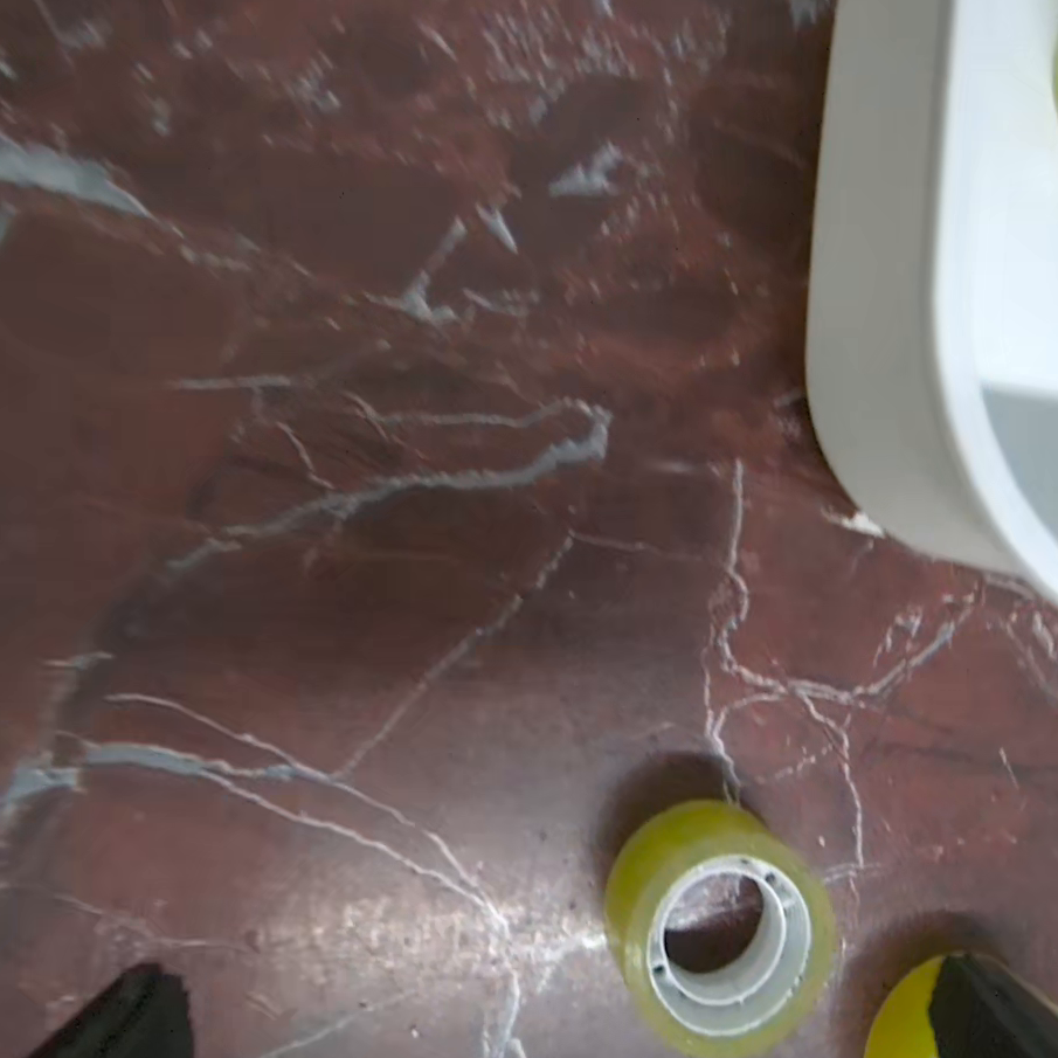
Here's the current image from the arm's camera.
If I flick the tape roll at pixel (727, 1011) sideways toward whichever left-or-right border of the image is closest, does it go right or left?

Right

To get the tape roll centred in the shot as soon as possible, should the camera turn right or left?

Right

